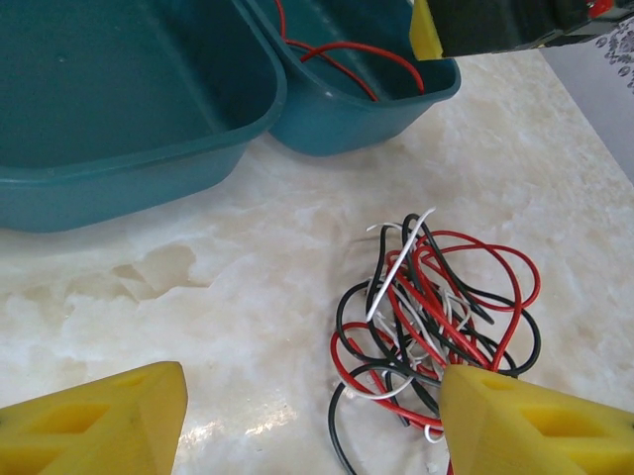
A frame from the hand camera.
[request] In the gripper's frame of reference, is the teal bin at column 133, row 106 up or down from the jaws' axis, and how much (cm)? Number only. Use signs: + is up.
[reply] 4.3
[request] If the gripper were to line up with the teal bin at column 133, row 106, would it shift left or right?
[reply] left
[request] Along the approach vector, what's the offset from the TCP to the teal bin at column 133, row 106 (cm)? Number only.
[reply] 17.2
